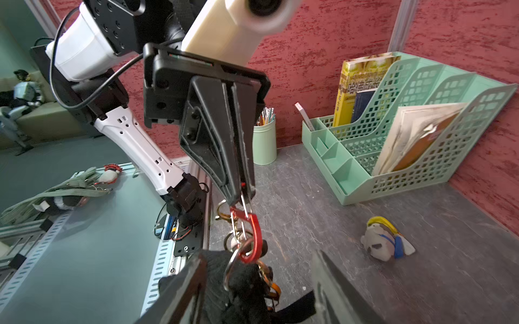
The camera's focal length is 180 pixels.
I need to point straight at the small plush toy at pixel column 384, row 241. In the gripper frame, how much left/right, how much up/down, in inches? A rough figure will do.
Right by 11 in, then down by 9 in.
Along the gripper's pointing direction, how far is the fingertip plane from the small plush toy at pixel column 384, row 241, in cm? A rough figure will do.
21 cm.
